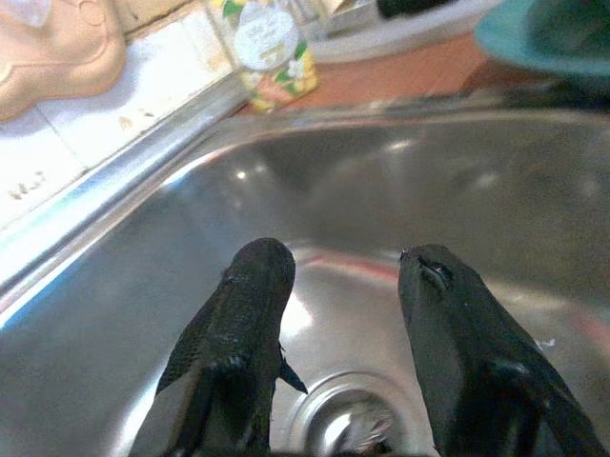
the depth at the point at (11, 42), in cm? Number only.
30.1

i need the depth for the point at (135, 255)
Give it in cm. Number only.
31.6

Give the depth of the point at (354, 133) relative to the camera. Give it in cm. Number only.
29.1

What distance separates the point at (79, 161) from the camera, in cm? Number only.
36.0

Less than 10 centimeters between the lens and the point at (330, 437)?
no

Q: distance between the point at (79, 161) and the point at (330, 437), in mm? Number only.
327

